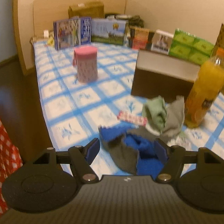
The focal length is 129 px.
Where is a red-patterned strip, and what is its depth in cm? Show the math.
Pixel: (132, 119)
Edges: (118, 114), (146, 122)
Span in the image = √((146 − 118)² + (122 − 114)²) = 29 px
Real span ≈ 9.1 cm
Depth = focal length × real span ÷ span in the image = 129 × 9.1 ÷ 29 = 40.5 cm
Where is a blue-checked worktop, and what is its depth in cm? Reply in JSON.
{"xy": [65, 96], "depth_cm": 43.1}
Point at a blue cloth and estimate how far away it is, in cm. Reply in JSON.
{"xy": [144, 155], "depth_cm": 26.5}
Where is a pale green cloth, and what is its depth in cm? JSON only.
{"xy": [155, 114], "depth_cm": 35.3}
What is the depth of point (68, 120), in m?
0.357
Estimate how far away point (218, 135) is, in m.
0.393
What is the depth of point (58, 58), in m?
0.662
